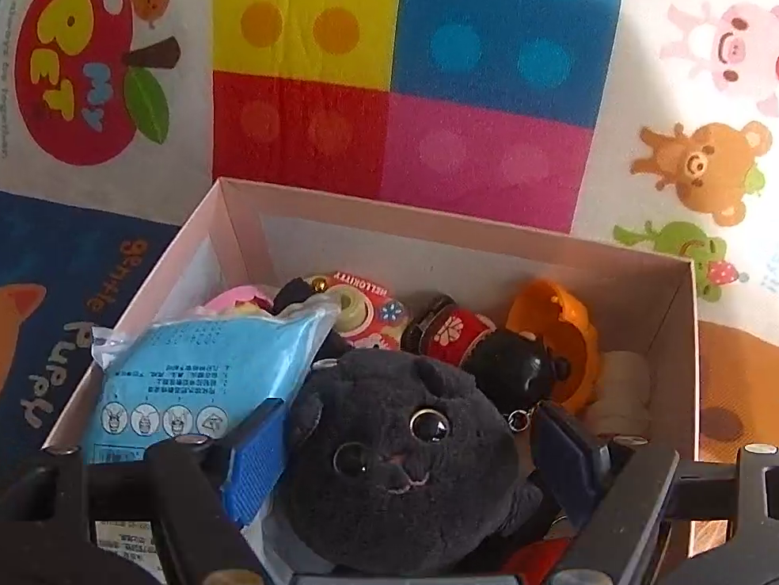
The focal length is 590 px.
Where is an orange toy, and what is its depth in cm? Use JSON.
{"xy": [547, 312], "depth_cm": 22.3}
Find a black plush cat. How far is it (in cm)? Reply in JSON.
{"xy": [401, 474], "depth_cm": 11.5}
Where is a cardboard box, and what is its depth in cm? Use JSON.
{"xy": [252, 231], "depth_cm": 25.1}
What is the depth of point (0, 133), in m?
0.340
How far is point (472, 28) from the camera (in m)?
0.255
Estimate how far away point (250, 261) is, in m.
0.264
